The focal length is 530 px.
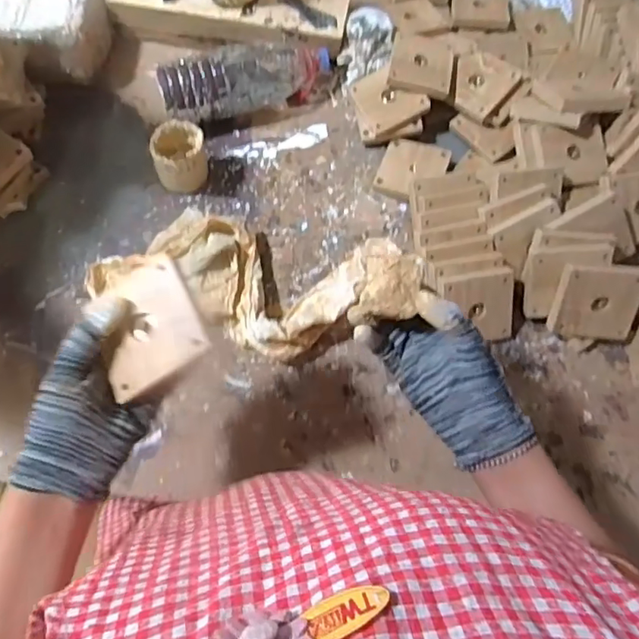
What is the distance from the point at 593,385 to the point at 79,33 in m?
0.77

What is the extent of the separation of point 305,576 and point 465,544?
7.1 cm

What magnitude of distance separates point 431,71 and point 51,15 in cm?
50.9

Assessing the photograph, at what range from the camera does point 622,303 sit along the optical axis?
620 mm

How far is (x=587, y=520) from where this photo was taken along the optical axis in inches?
16.61

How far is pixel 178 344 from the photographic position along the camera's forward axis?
381 millimetres

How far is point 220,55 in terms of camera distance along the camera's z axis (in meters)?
0.63

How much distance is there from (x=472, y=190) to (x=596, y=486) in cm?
34.4

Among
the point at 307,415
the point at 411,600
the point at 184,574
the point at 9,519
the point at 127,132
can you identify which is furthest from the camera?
the point at 127,132

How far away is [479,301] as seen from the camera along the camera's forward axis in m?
0.61

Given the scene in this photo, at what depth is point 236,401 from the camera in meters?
0.58

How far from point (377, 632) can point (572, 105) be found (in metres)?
0.63

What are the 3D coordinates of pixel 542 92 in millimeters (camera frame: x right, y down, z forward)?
(292, -303, 682)

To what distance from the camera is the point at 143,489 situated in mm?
545

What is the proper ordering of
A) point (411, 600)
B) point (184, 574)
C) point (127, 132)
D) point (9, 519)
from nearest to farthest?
point (411, 600) → point (184, 574) → point (9, 519) → point (127, 132)

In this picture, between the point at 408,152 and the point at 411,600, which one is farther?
the point at 408,152

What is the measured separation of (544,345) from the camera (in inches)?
25.90

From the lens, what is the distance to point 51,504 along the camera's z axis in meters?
0.35

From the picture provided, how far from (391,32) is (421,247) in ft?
1.04

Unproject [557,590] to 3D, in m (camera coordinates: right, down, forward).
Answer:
(0.094, 0.106, 0.243)

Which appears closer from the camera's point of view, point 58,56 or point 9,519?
point 9,519

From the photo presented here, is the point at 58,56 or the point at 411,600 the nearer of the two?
the point at 411,600

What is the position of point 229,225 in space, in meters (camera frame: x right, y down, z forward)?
(-0.109, -0.114, 0.609)
